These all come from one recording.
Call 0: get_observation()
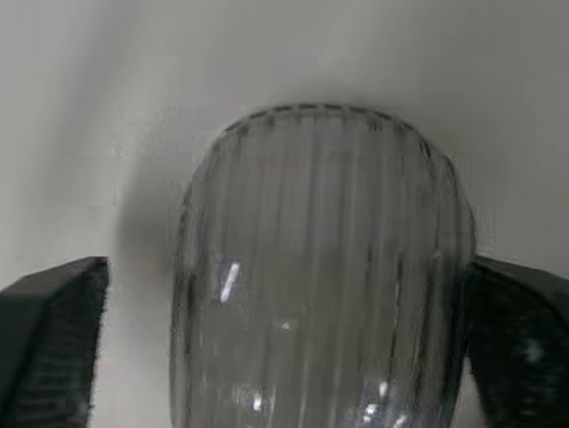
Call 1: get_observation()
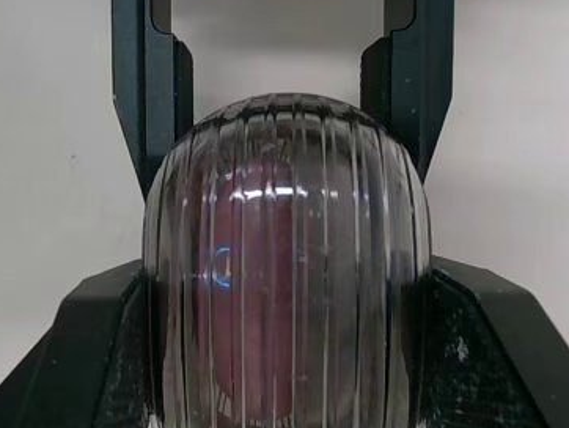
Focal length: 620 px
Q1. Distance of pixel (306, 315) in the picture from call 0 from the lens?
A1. 8.5 cm

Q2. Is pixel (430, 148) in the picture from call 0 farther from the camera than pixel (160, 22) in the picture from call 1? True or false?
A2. false

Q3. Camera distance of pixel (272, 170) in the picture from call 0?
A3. 8.9 cm

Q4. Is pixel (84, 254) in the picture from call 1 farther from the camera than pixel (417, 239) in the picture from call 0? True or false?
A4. true

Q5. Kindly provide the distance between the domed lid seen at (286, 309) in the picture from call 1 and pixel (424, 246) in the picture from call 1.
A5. 2.5 cm

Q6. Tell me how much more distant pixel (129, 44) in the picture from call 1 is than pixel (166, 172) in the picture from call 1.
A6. 2.2 cm

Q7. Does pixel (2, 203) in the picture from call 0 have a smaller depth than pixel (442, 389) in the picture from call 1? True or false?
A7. false

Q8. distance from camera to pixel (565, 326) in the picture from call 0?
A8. 7.3 cm

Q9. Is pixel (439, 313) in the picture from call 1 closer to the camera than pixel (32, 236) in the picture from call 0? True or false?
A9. true

